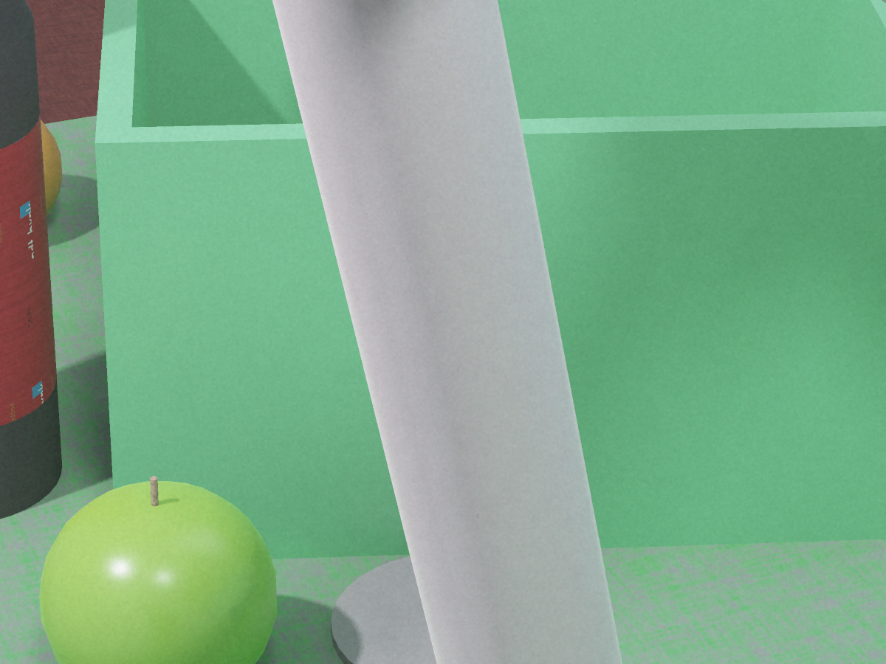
Find the depth of point (x=134, y=249).
A: 174.6 cm
B: 96.2 cm

B

Figure out whether point (x=665, y=105) or point (x=816, y=365) is nearer the camera.
A: point (x=816, y=365)
B: point (x=665, y=105)

A

How far does the camera sit from point (x=57, y=415)?
A: 71.1 cm
B: 106.4 cm
C: 159.2 cm

B

Depth reading at point (x=875, y=457)?
A: 50.1 cm
B: 102.7 cm

B

How far from the camera would you say point (x=35, y=477) is?
A: 197.4 cm
B: 369.6 cm
C: 105.4 cm

C

